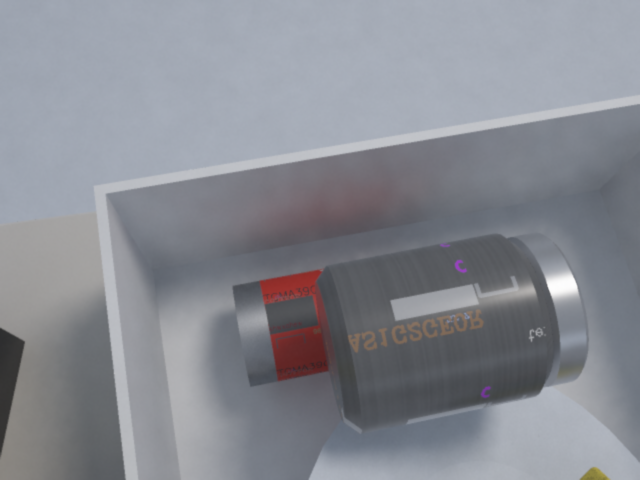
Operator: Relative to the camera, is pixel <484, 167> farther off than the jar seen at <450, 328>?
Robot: Yes.
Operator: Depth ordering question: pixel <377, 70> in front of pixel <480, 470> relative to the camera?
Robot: No.
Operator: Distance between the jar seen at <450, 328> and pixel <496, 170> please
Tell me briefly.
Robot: Estimated: 5.6 inches.
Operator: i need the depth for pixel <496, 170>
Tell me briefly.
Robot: 15.1 inches from the camera.
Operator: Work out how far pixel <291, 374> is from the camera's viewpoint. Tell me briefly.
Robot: Pixel <291, 374> sits about 14.5 inches away.
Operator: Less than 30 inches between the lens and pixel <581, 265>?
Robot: Yes.
